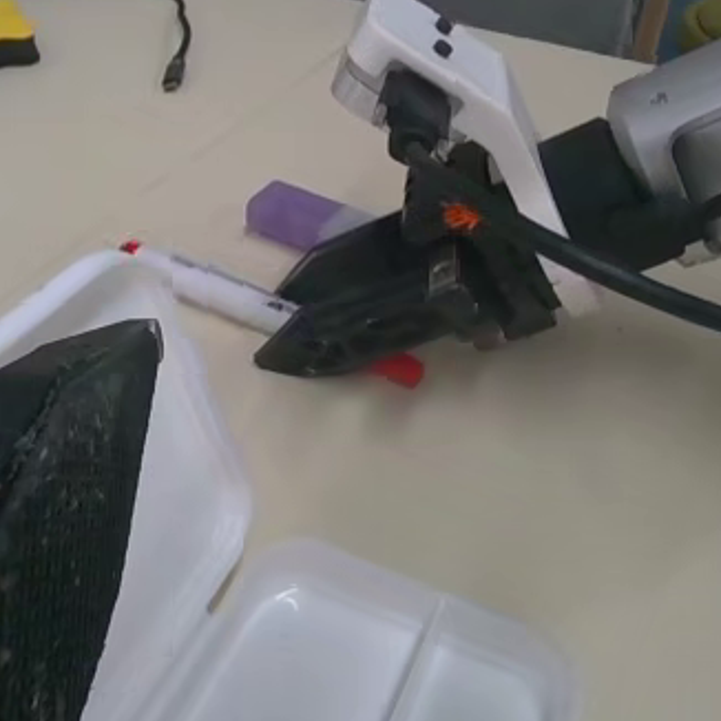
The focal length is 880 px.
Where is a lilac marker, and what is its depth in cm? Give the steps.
Location: (288, 213)
Edges: (295, 249), (315, 195)
Size in the image = √((315 - 295)² + (249 - 195)²) = 58 px
Actual size ≈ 2.5 cm
Depth = focal length × actual size / size in the image = 880 × 2.5 / 58 = 37.9 cm
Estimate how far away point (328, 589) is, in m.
0.235
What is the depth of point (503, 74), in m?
0.247
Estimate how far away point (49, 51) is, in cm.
52.0
